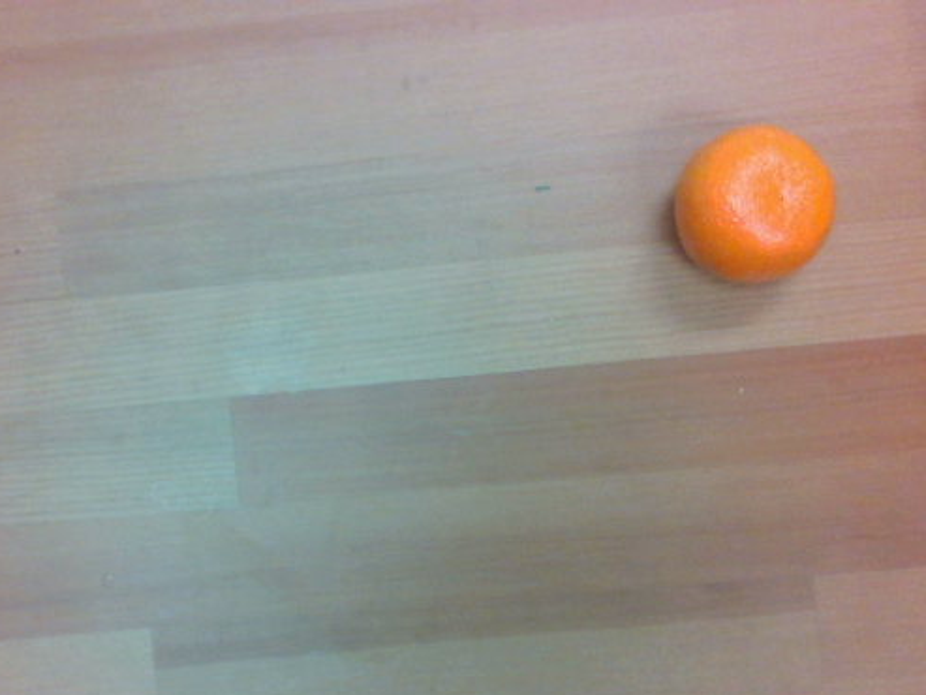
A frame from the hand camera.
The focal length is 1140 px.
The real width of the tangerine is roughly 53 mm.
